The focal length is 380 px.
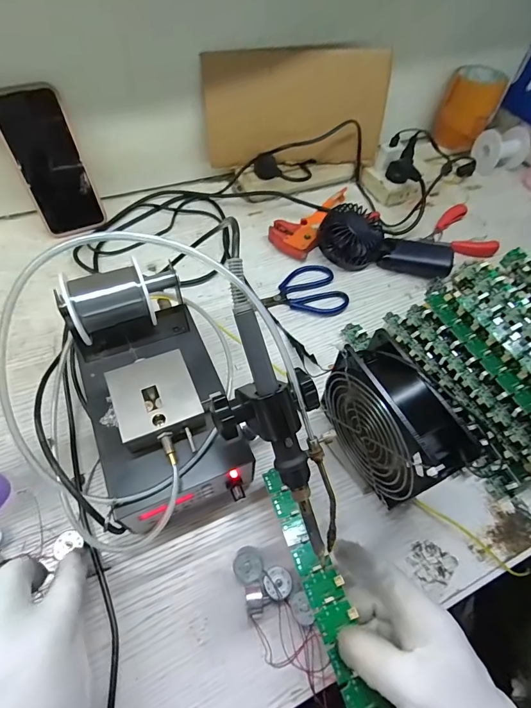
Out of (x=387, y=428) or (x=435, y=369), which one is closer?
(x=387, y=428)

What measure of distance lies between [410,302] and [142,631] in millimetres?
439

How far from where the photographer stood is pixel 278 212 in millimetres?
566

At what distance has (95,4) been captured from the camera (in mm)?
532

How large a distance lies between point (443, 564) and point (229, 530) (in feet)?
0.623

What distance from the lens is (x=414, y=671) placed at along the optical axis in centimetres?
23.9

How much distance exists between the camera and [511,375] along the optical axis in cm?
37.8

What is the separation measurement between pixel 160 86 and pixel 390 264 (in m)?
0.448

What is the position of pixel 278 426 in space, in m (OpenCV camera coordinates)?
(0.008, 0.045, 0.236)

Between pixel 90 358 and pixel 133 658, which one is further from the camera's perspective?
pixel 90 358

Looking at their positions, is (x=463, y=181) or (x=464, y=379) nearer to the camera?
(x=464, y=379)

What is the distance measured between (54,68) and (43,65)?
0.045 ft

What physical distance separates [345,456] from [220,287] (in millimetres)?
255

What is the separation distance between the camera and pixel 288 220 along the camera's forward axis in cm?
55.2

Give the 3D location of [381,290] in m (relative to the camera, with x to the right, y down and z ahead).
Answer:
(0.153, -0.085, 0.502)

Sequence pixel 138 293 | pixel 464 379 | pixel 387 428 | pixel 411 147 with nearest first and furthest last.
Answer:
pixel 387 428 → pixel 138 293 → pixel 464 379 → pixel 411 147

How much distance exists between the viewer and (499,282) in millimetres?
397

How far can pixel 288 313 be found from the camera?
0.468 metres

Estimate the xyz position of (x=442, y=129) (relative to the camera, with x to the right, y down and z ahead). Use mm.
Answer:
(301, -383, 645)

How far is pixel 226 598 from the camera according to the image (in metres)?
0.309

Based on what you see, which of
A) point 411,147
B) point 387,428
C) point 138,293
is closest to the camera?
point 387,428

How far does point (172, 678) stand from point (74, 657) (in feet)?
0.262

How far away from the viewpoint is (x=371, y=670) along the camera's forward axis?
245 millimetres
